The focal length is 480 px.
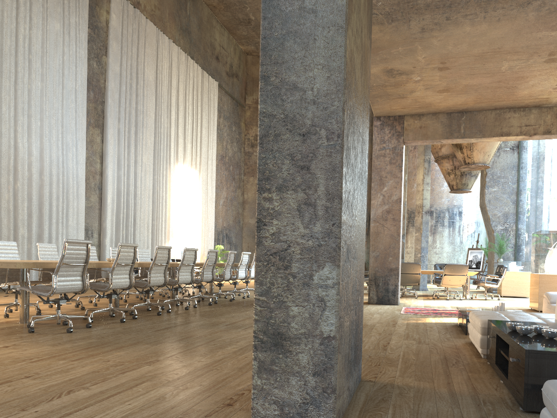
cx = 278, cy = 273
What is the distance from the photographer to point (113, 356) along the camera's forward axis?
402cm

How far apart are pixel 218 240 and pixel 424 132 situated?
14.0 metres

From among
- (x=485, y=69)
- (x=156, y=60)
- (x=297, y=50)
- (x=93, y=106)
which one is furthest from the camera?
(x=156, y=60)

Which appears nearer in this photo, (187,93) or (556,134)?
(556,134)

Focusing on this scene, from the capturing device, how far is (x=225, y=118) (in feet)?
73.9

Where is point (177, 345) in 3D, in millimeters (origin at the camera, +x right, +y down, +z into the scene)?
(-975, 693, 4593)

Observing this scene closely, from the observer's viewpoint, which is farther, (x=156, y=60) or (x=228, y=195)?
(x=228, y=195)

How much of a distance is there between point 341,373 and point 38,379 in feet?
6.86

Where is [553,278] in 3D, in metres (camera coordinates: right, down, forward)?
(5.15, 0.09, 8.95)

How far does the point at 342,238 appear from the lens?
2394mm

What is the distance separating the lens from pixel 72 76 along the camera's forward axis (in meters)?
12.4

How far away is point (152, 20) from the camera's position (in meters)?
16.3

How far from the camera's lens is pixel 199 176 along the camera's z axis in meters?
19.8

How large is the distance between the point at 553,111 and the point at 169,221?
41.0 ft

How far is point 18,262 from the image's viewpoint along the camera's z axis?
15.8 feet

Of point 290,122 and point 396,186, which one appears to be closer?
point 290,122

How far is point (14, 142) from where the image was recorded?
10.8m

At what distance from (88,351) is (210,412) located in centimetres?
207

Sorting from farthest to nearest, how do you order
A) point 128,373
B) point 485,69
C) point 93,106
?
point 93,106 → point 485,69 → point 128,373

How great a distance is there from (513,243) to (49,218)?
13412mm

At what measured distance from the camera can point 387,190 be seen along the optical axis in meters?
9.78

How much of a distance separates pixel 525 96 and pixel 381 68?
9.68 feet

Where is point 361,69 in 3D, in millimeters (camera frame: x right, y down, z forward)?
(511, -1248, 2923)
